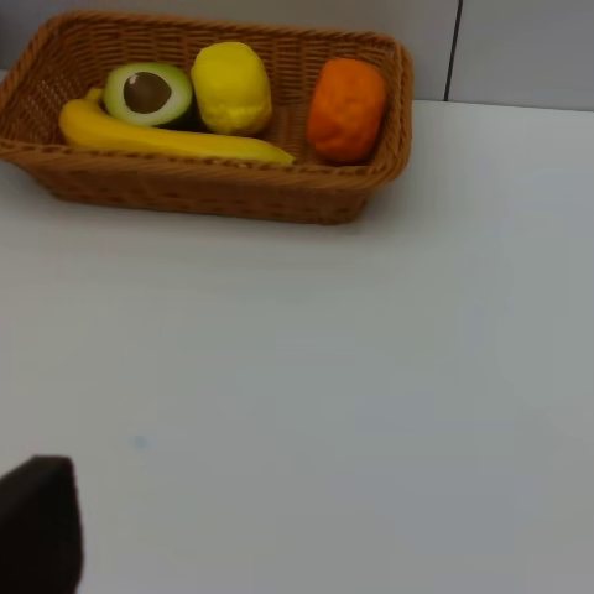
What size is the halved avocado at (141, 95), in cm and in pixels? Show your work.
Actual size ≈ 6.8 cm
Edges: (104, 95), (192, 95)
Apparent size = 192 - 104 = 88 px
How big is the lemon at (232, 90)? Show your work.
Actual size ≈ 7.2 cm
Edges: (221, 44), (243, 135)
Apparent size = √((243 - 221)² + (135 - 44)²) = 94 px
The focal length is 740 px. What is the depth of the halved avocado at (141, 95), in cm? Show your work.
Distance = focal length · actual size / apparent size = 740 · 6.8 / 88 = 57.2 cm
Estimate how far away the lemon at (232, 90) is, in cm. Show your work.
Distance = focal length · actual size / apparent size = 740 · 7.2 / 94 = 56.7 cm
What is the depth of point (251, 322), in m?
0.49
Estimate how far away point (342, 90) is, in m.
0.54
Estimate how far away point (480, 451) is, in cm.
43.1
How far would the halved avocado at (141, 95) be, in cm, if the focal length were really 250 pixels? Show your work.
Distance = focal length · actual size / apparent size = 250 · 6.8 / 88 = 19.3 cm
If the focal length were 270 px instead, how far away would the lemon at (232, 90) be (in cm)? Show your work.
Distance = focal length · actual size / apparent size = 270 · 7.2 / 94 = 20.7 cm
